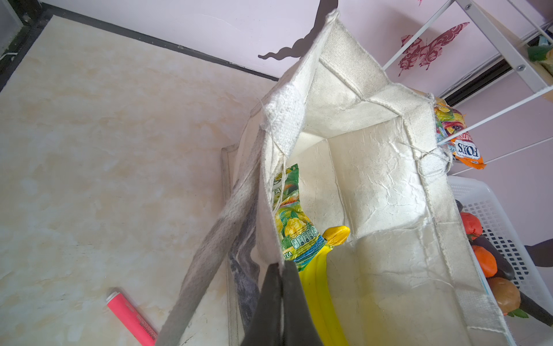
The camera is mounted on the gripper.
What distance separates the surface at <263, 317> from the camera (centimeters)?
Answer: approx. 6.3 centimeters
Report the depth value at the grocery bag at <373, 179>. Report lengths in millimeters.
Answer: approx. 271 millimeters
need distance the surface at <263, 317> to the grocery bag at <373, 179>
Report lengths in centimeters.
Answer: approx. 25.2 centimeters
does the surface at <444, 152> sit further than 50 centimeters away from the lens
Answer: no
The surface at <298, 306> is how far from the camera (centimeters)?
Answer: approx. 6.3 centimeters
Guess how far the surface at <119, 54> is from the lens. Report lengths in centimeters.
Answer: approx. 39.7 centimeters
